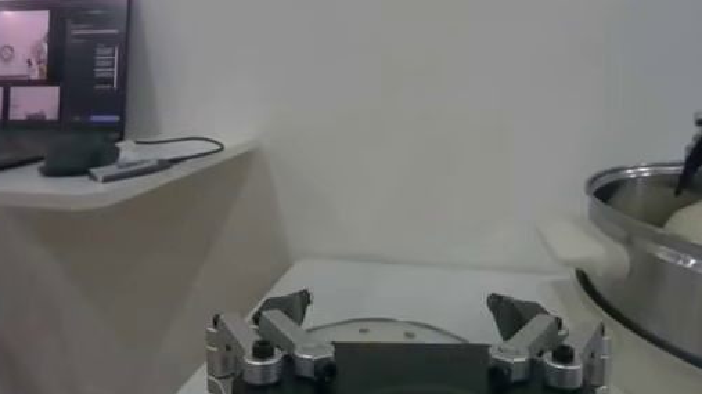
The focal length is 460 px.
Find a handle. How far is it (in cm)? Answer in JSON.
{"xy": [585, 250], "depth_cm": 30.3}
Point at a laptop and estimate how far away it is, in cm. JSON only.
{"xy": [38, 40], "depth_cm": 76.4}
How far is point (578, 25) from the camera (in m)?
0.627
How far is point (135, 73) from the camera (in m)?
0.766
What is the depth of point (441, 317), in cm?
58.9
